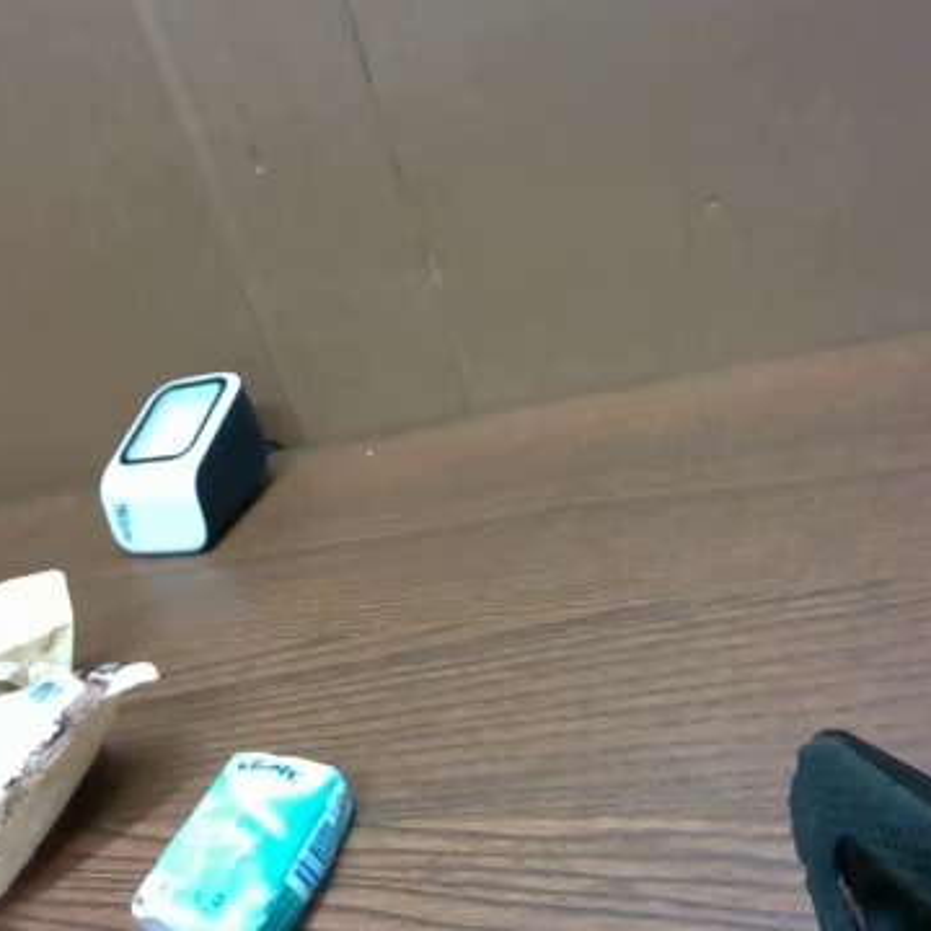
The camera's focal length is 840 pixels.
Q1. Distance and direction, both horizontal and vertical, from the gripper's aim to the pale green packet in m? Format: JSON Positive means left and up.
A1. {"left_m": 0.054, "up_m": -0.179}

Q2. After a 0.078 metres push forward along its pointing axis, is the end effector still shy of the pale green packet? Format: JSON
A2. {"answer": true}

